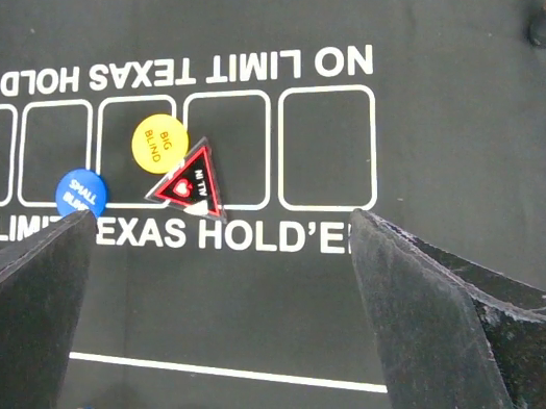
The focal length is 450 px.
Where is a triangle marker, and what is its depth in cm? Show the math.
Position in the image: (187, 187)
Edges: (175, 168), (226, 219)
Size in pixels = √((226 − 175)² + (219 − 168)²) = 72 px
Actual size ≈ 5.9 cm
Depth = focal length × actual size ÷ size in pixels = 450 × 5.9 ÷ 72 = 36.9 cm
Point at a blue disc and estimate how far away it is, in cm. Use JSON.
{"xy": [81, 193], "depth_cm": 38.8}
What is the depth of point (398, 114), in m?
0.333
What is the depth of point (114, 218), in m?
0.382
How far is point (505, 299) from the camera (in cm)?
7.9
